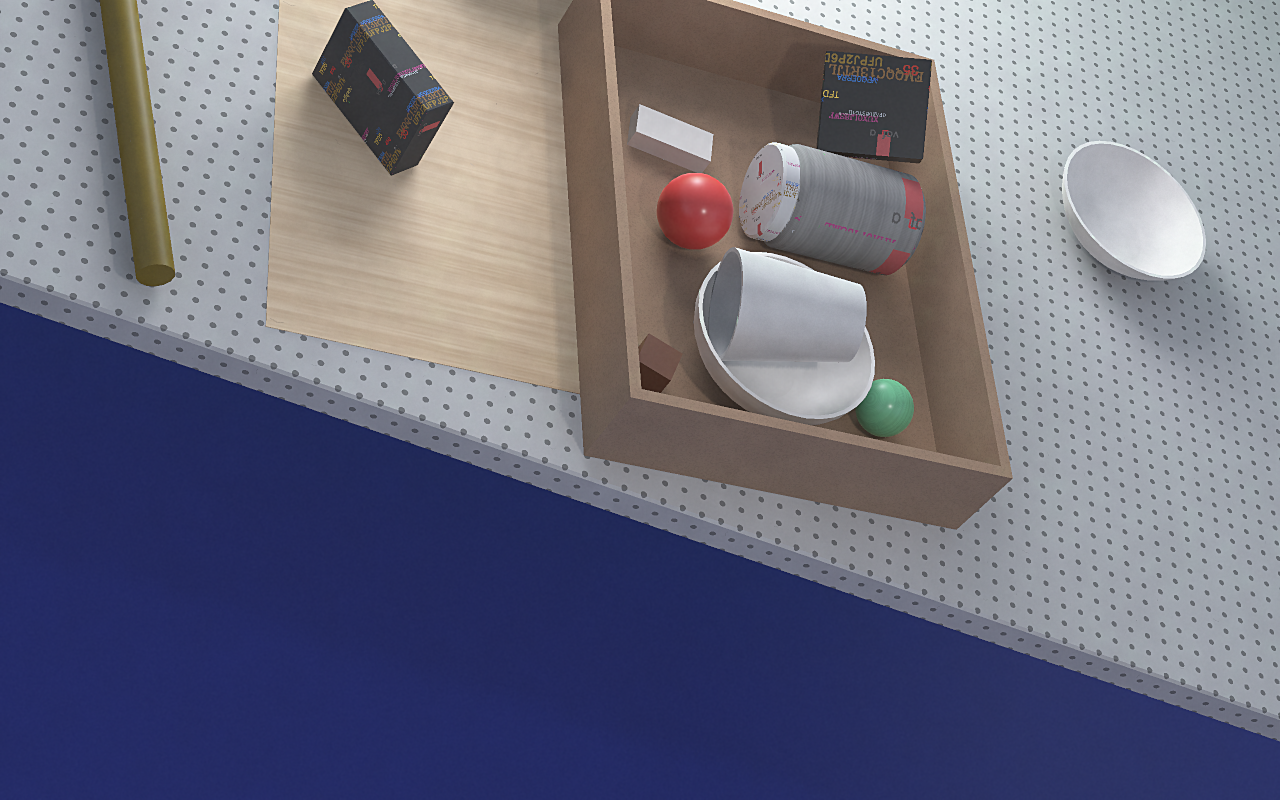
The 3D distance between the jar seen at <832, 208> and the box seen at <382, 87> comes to 0.35m.
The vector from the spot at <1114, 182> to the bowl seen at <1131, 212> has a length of 0.03m.
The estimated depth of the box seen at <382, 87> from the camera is 1.54m.
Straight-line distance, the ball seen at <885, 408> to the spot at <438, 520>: 0.70m.
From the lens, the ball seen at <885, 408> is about 1.60m away.
